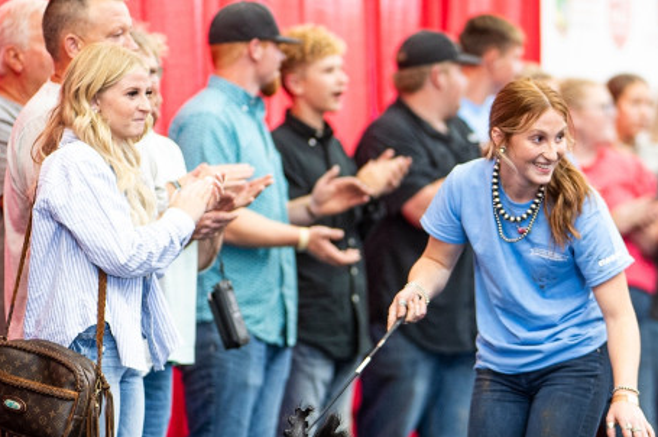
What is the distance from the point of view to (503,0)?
14.2m

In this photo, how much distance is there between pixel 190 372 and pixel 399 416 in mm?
1428

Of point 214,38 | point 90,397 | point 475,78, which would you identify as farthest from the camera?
point 475,78

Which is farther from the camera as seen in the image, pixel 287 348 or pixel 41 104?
pixel 287 348

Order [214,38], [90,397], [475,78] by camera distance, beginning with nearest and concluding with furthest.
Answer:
[90,397] → [214,38] → [475,78]

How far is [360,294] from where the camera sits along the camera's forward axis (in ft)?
36.1

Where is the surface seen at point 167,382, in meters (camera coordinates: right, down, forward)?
(-0.41, 0.42, 8.66)

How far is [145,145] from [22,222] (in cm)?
74

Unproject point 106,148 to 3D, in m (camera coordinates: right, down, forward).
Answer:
(-0.50, -0.16, 7.62)

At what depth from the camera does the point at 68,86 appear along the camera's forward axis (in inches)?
305

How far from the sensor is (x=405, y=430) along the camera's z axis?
36.8 ft

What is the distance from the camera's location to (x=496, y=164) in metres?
8.01

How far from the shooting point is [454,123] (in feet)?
38.9

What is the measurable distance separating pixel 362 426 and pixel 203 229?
332cm

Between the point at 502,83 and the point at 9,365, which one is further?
the point at 502,83

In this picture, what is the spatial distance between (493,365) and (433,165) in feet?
10.9

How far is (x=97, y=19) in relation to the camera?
28.0ft

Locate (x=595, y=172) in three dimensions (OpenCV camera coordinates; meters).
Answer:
(0.96, -0.16, 12.26)

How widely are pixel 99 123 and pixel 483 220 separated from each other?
953 millimetres

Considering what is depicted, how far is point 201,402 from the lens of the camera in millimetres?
9973

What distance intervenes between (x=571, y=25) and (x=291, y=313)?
195 inches

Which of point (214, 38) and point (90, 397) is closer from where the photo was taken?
point (90, 397)

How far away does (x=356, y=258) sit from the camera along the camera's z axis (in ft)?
32.9
